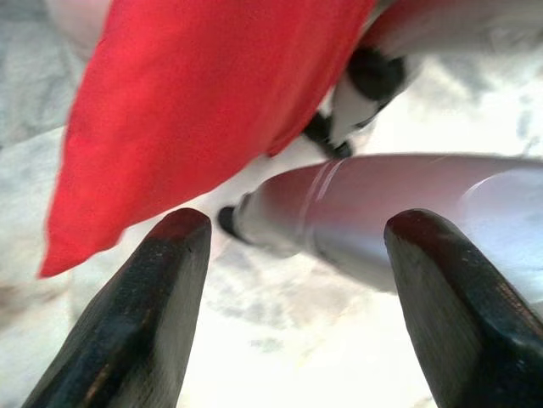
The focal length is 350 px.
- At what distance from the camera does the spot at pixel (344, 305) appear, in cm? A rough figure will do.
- 73cm
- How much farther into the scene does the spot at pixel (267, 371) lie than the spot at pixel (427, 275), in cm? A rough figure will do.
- 63cm
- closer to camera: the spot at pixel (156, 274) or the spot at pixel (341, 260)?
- the spot at pixel (156, 274)
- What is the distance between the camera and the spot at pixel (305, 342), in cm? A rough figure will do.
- 72cm
